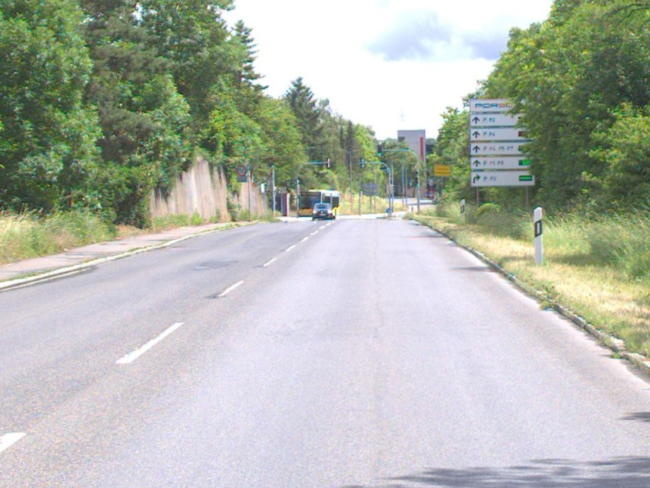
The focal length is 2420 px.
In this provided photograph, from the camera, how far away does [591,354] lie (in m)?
21.9

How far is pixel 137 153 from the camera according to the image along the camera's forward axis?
8003cm

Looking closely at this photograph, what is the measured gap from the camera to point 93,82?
6491cm

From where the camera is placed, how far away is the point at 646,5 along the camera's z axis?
215 ft

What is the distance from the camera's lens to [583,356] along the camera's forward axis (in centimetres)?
2165

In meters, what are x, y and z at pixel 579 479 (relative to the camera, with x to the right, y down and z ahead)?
(1.36, 1.25, 12.88)

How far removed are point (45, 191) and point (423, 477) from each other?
2160 inches

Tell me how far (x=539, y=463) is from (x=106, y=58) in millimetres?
52111

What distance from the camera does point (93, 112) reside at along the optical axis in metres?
64.9

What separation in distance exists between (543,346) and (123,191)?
181 ft

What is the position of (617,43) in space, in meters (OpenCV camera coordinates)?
(8.31, -5.66, 68.43)

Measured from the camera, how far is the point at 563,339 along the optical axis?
79.1 ft

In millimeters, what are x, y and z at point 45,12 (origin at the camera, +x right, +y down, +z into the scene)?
(-7511, -6192, 65254)

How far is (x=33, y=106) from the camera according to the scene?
63586 millimetres

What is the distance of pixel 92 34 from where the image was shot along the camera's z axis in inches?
2558

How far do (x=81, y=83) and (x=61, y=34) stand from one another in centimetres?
154
